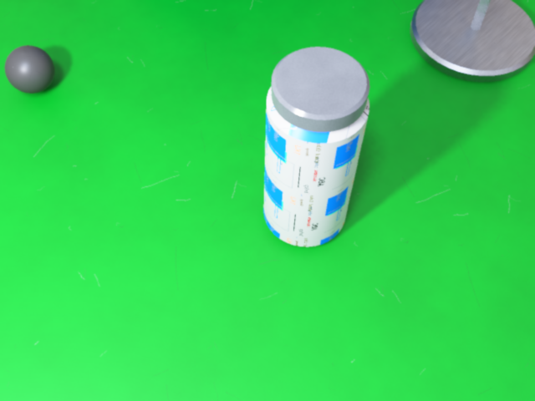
farther of the jar located at (313,143) and the ball located at (29,69): the ball
the point at (291,231) depth estimate: 48.0 cm
Euclidean the jar located at (313,143)–the ball located at (29,69): 28.0 cm
direct distance the point at (432,63)–the point at (354,335): 26.8 cm
depth at the point at (323,191): 43.4 cm
the point at (28,83) depth: 55.2 cm
